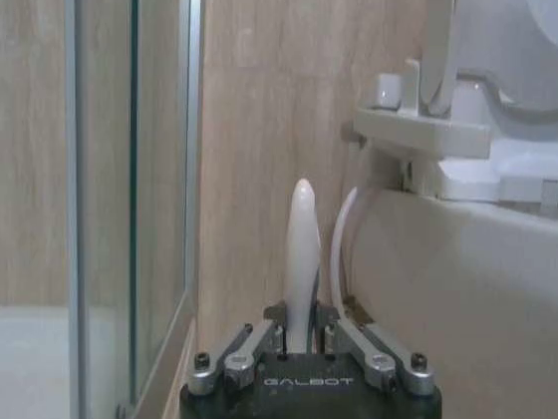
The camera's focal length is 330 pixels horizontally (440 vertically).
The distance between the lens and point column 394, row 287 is 52.9cm.
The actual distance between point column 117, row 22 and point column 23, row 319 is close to 64.4cm.
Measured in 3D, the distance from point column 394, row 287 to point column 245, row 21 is 58.0cm.
